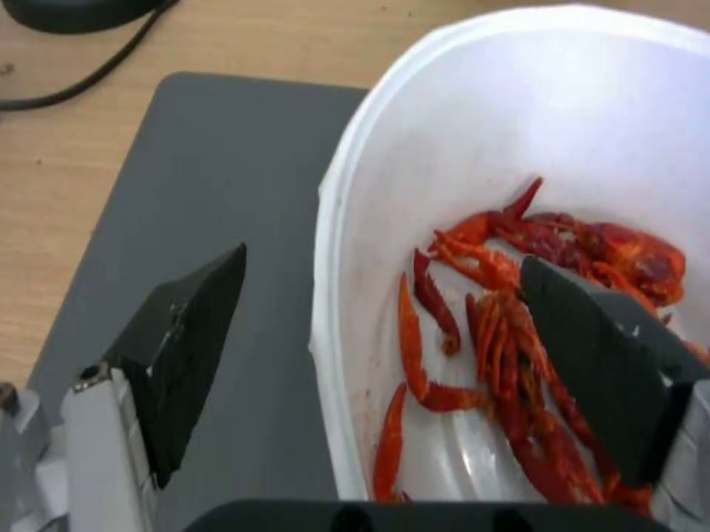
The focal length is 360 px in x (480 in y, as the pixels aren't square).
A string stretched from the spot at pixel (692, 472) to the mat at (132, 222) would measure 26.4 cm.
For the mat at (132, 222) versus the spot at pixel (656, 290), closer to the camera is the spot at pixel (656, 290).
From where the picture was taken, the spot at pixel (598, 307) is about 9.2 cm away.
